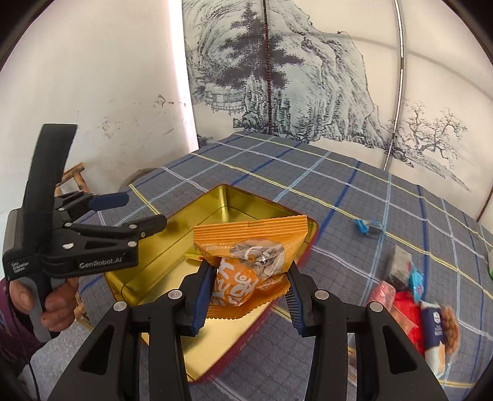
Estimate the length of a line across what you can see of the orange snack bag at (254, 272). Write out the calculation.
True size ≈ 4.8 cm
Opposite edges: (249, 221), (258, 306)
Size in the image = √((258 - 249)² + (306 - 221)²) = 85 px
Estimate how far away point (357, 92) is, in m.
0.47
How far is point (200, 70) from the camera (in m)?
0.74
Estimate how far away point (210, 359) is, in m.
0.15
